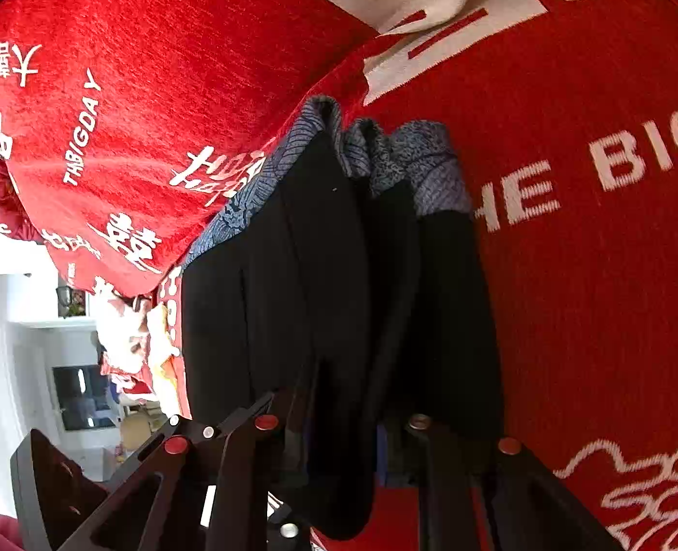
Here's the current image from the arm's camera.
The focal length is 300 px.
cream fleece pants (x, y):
Not visible
